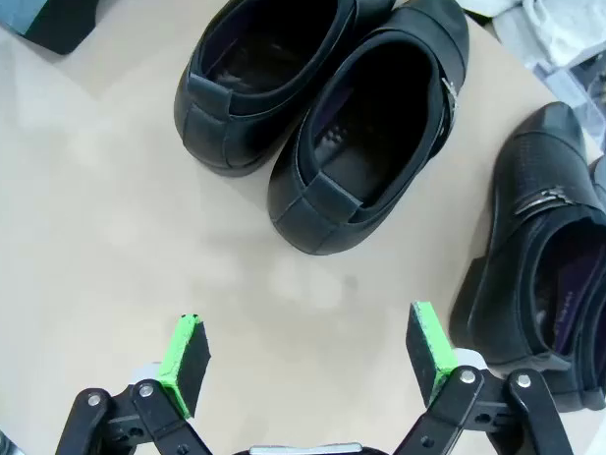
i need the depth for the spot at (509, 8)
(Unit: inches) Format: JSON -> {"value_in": 12.1}
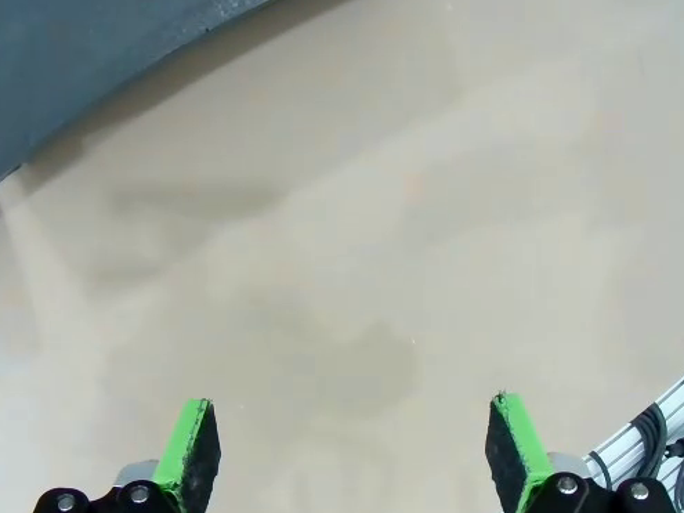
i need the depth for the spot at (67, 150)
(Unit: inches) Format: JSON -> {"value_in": 8.5}
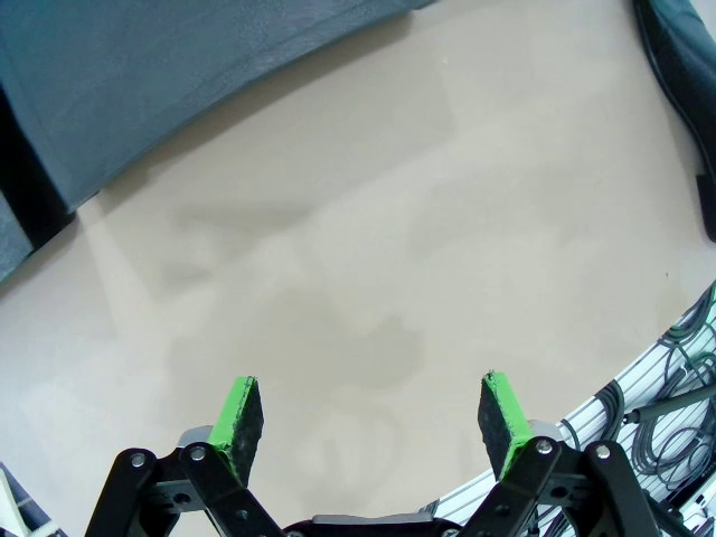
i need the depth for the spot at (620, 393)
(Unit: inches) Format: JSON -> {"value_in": 17.0}
